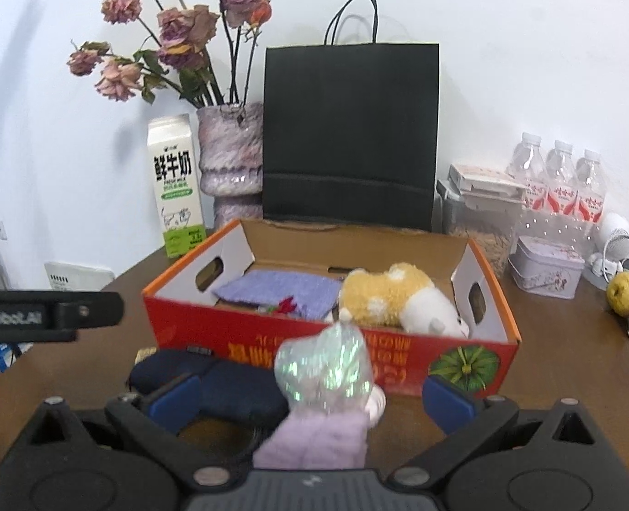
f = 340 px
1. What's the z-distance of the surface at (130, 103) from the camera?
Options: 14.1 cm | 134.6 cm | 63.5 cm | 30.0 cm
63.5 cm
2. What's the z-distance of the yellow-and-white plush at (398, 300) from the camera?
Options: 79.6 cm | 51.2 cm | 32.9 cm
32.9 cm
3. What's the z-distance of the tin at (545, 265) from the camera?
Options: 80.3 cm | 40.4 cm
40.4 cm
